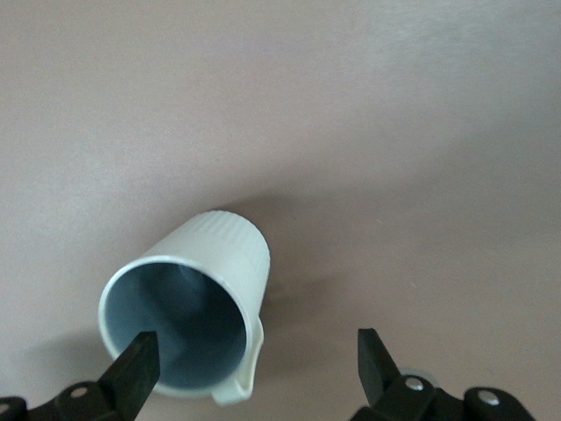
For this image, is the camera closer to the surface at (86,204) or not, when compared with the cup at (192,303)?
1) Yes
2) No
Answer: 2
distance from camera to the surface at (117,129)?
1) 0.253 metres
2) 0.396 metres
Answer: 1
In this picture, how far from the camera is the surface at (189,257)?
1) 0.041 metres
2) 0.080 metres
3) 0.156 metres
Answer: 3
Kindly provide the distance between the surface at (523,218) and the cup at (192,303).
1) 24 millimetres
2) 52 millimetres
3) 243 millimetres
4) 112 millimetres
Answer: 3
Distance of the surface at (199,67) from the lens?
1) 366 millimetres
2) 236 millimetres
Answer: 2
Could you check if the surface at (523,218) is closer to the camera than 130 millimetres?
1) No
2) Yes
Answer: 1
